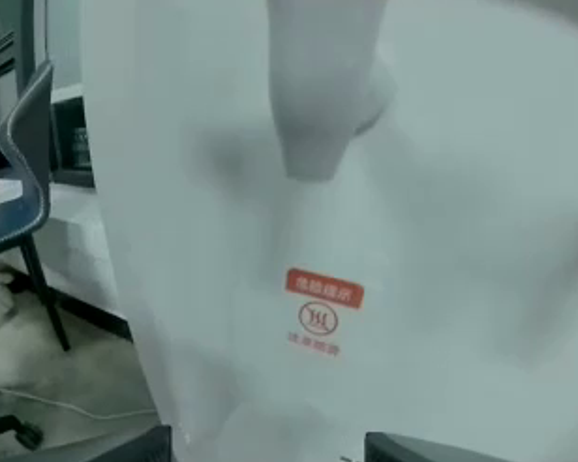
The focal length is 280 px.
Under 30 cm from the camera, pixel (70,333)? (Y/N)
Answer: N
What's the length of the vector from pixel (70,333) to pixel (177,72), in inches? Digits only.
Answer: 42.3
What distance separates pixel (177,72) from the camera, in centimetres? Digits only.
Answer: 10.2
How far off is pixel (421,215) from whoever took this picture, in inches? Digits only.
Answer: 3.9
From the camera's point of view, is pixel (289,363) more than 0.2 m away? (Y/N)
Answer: N
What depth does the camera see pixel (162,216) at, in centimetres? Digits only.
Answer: 11.9
